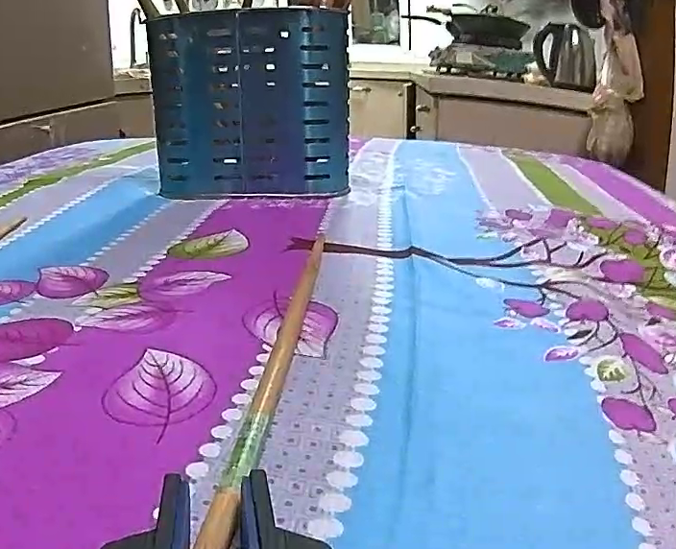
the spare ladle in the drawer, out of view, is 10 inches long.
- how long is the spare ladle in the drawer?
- 10 inches
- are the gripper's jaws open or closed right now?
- they're partly open, with the wooden stick between them.
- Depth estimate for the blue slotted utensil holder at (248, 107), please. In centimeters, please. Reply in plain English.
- Somewhere near 40.9 cm.
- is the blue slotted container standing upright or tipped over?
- standing upright
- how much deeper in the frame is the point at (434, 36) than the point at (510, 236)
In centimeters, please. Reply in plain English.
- I'd say 291.0 cm.
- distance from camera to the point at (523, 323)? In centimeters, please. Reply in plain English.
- Around 23.1 cm.
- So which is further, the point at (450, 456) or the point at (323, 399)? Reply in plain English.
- The point at (323, 399), by depth.
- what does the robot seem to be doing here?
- it seems to be handling a thin wooden stick on the table, maybe to put it in the blue holder.
